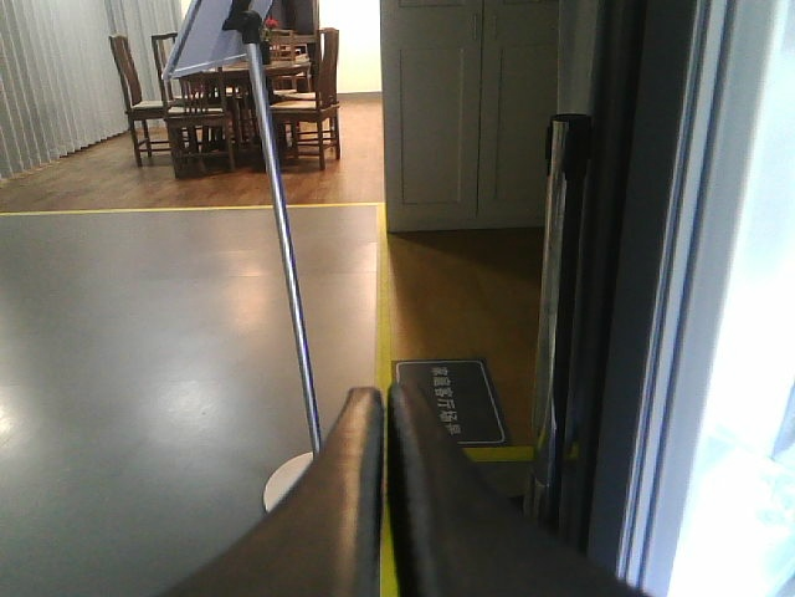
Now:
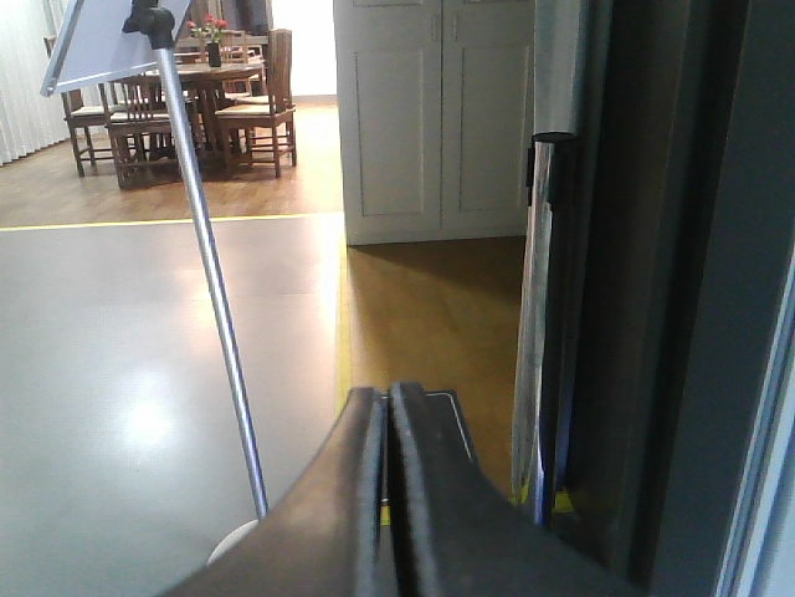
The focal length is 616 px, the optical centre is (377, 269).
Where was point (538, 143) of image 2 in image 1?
[555, 122]
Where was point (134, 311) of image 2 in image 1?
[194, 285]
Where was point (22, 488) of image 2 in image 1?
[107, 423]
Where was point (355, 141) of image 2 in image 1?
[397, 133]
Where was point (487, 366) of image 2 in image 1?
[515, 339]
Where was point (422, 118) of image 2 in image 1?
[461, 113]
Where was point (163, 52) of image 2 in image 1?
[252, 46]
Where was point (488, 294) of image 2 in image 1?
[519, 277]
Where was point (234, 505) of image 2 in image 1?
[291, 441]
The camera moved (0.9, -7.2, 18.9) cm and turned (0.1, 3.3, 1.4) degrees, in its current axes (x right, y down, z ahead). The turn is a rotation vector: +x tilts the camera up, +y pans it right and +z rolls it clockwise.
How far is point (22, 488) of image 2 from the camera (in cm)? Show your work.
Match in image 1: (107, 423)
Lens distortion: small
Without the rotation = (107, 423) rotated by (-0.1, -3.3, -1.4) degrees = (67, 436)
Shift in y = 436 − 488 = -52 px
Pixels from centre = 436 − 269 = 167 px
Depth = (focal length × move down − pixels from centre × move ahead) ÷ shift = (616 × (-7.2) − 167 × 18.9) ÷ (-52) = (-4435.2 − 3156.3) ÷ (-52) = -7591.5 ÷ (-52) = 146.0 cm
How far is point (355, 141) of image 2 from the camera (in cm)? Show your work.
Match in image 1: (397, 133)
Lens distortion: small
Without the rotation = (397, 133) rotated by (-0.1, -3.3, -1.4) degrees = (358, 134)
Shift in y = 134 − 141 = -7 px, too small to triangulate
Estimated depth ≈ 287.1 cm
